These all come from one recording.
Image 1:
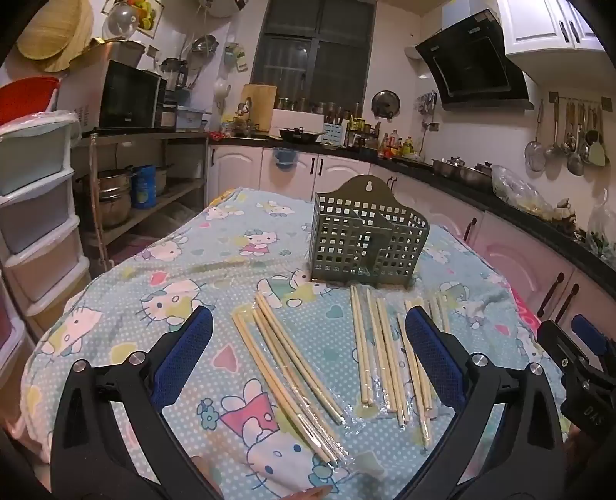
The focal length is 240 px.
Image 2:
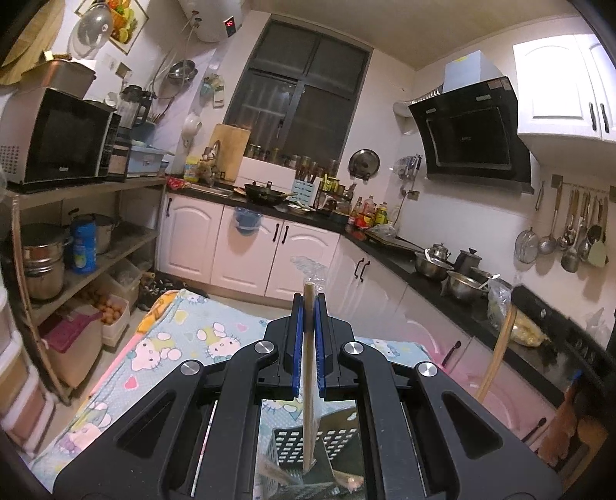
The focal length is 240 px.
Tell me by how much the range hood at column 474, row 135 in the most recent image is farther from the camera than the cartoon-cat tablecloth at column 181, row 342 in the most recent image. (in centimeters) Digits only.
57.4
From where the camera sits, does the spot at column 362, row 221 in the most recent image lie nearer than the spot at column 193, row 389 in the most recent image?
nope
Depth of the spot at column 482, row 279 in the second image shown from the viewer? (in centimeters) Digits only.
85.8
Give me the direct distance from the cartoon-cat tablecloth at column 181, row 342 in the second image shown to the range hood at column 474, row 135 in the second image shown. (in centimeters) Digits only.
155.8
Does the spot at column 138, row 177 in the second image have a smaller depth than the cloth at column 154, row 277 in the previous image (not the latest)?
nope
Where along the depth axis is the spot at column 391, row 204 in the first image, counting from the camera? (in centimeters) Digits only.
38.6
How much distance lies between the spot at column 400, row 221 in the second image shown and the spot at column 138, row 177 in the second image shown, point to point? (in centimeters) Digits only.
193.2
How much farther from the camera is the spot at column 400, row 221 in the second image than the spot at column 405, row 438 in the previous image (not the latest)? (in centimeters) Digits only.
176.0
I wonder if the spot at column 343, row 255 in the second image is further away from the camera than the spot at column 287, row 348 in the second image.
yep
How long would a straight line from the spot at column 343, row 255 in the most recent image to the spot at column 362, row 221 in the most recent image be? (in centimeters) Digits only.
43.3
